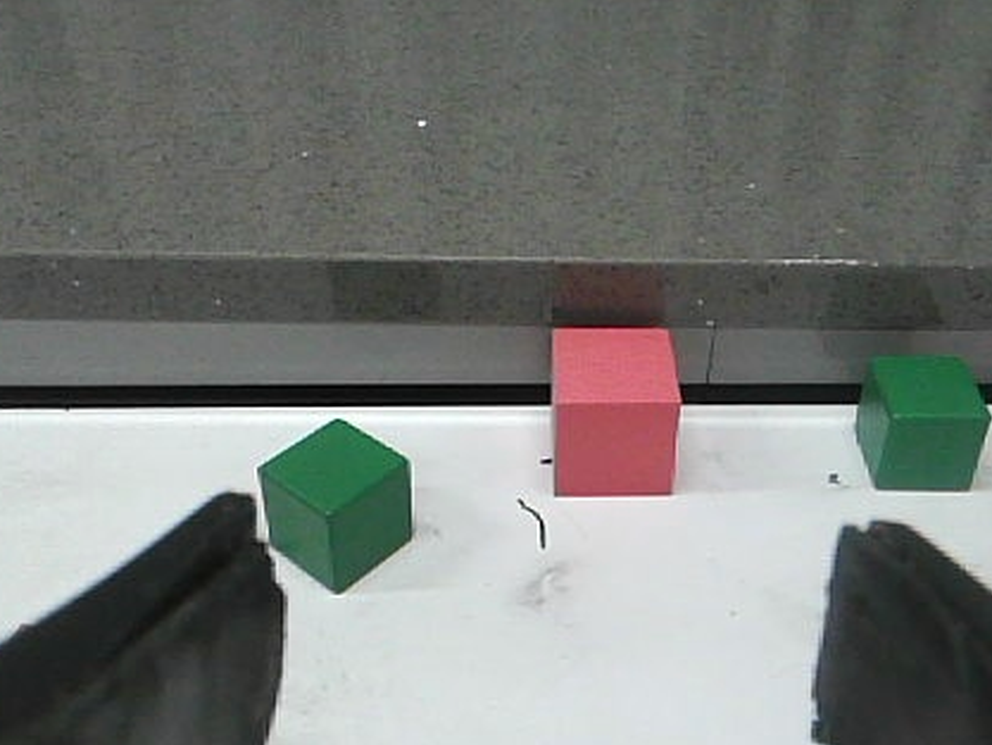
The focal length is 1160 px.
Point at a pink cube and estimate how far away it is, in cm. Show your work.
Pixel: (612, 374)
Opposite edges: (616, 329), (616, 493)
Size in the image = 493 - 329 = 164 px
Physical size ≈ 8.1 cm
Distance from the camera = focal length * physical size / size in the image = 1160 * 8.1 / 164 = 57.3 cm
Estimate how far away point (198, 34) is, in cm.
79.4
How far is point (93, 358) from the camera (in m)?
0.61
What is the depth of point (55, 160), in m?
0.64
